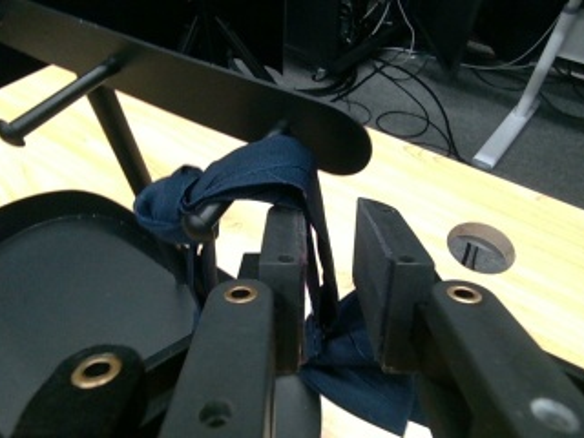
Euclidean distance point <152, 48> to the cloth seen at <249, 179>	0.063m
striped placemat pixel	Can't see any striped placemat
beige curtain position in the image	Not in this picture
far object point <196, 132> vs point <188, 61>	Point <196, 132>
